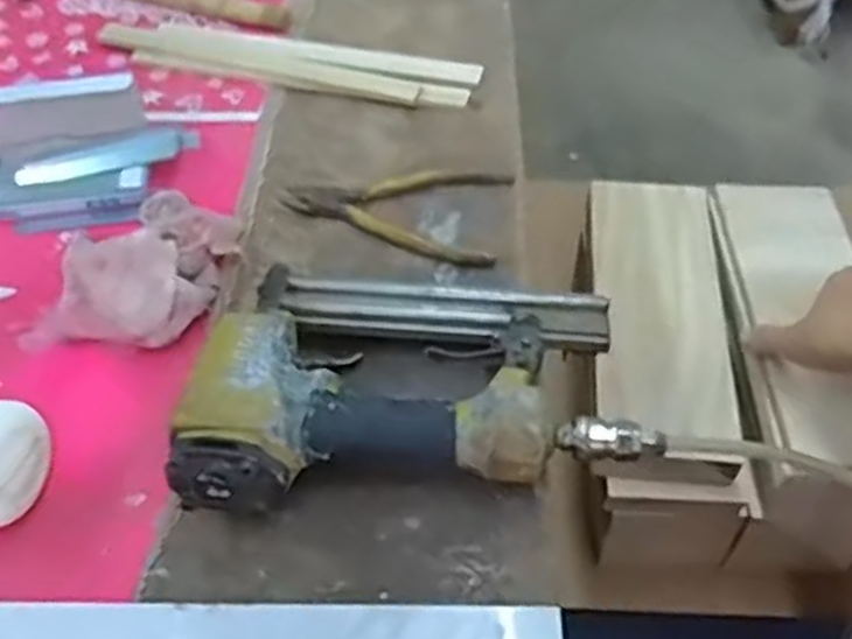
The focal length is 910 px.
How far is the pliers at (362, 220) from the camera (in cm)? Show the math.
Edges: (281, 201), (513, 177)
Actual span across the view ≈ 16.4 cm
Span in pixels = √((513 − 281)² + (201 − 177)²) = 233 px
Depth = focal length × actual span / span in pixels = 910 × 16.4 / 233 = 64.1 cm
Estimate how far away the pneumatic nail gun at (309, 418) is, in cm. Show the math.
Edges: (169, 487), (662, 433)
Actual span across the view ≈ 28.1 cm
Span in pixels = √((662 − 169)² + (487 − 433)²) = 496 px
Depth = focal length × actual span / span in pixels = 910 × 28.1 / 496 = 51.6 cm
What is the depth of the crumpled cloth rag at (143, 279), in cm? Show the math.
Edges: (20, 347), (240, 222)
Actual span across the view ≈ 16.0 cm
Span in pixels = √((240 − 20)² + (347 − 222)²) = 253 px
Depth = focal length × actual span / span in pixels = 910 × 16.0 / 253 = 57.5 cm
